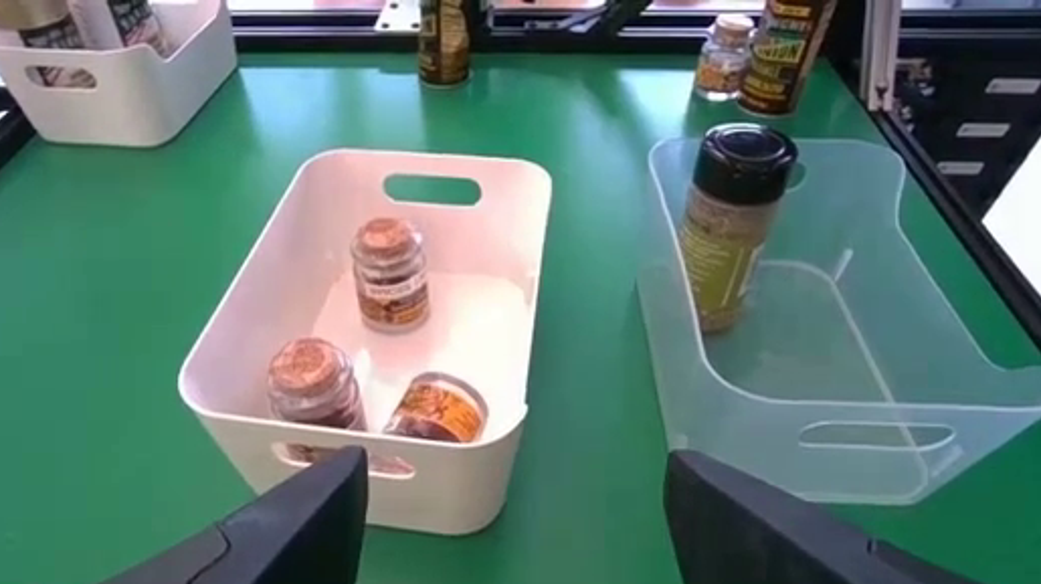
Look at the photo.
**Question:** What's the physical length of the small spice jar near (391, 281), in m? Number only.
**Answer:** 0.064

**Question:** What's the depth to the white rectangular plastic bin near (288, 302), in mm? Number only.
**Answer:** 346

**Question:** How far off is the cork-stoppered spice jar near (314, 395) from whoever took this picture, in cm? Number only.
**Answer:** 28.0

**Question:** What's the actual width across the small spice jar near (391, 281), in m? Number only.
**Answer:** 0.039

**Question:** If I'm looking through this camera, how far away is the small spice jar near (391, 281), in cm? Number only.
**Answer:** 35.4

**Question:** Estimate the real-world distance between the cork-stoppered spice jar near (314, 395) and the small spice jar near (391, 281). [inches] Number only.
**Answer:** 3.8

